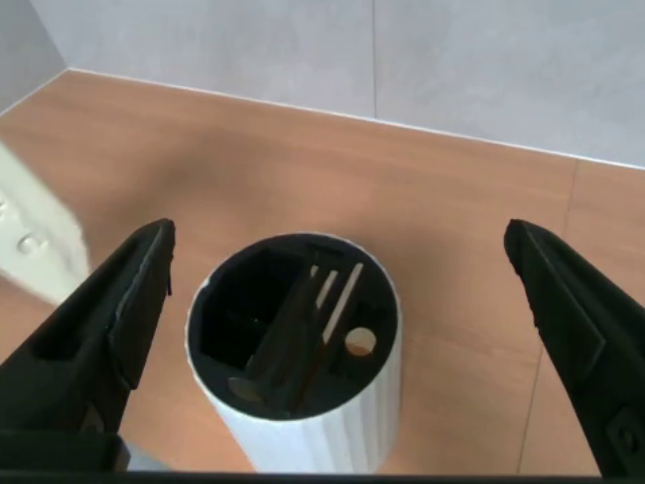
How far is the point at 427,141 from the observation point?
72.6cm

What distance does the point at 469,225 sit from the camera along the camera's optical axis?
0.625 metres

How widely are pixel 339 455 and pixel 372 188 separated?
0.462 meters

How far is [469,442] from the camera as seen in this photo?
1.421ft

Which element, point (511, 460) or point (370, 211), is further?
point (370, 211)

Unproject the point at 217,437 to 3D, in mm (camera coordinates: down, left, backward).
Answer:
(206, 112, -458)

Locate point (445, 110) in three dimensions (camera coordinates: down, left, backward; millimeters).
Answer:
(-205, -191, -687)

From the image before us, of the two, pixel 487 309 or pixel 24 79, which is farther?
pixel 24 79

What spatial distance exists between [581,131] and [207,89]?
2.199 ft

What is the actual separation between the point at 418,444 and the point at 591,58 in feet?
1.653

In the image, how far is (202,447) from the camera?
45.3cm

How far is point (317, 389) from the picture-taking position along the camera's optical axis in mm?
274

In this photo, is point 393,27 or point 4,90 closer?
point 393,27

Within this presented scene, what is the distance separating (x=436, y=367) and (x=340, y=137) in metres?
0.441

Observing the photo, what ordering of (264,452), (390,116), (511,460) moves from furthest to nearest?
(390,116) > (511,460) > (264,452)

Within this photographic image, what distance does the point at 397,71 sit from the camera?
673mm

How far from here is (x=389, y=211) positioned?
661mm

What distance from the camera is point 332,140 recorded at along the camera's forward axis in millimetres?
775

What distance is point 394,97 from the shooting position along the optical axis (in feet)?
2.329

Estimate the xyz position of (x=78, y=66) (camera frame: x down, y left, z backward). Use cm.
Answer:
(-41.7, 58.0, -101.5)

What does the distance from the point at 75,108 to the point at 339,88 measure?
0.601m

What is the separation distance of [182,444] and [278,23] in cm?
61.9

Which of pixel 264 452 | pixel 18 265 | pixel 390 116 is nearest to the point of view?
pixel 18 265
